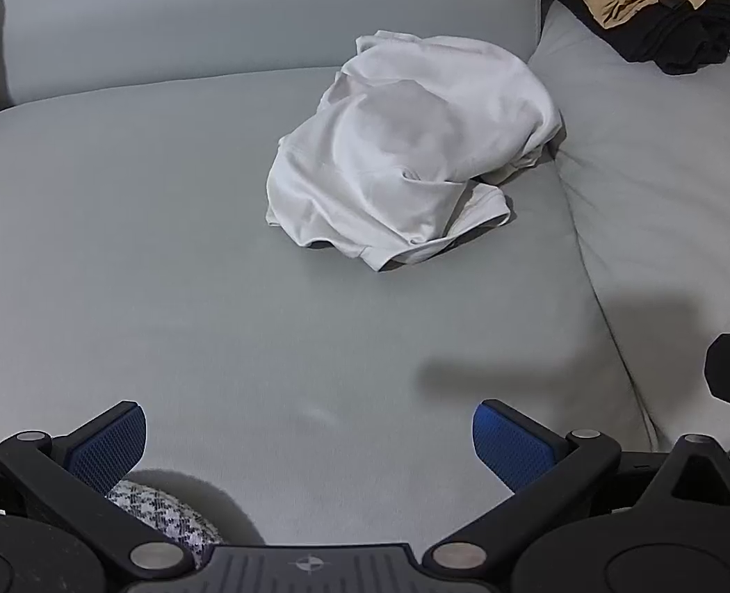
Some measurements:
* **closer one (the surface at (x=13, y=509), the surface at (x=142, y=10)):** the surface at (x=13, y=509)
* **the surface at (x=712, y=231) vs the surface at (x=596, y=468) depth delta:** 12 inches
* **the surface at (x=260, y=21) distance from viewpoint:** 23 inches
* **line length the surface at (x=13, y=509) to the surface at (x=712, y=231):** 20 inches
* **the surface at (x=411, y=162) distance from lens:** 16 inches
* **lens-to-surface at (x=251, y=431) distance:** 13 inches
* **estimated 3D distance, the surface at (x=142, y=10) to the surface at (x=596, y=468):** 29 inches
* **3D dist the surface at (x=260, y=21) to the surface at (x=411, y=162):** 14 inches
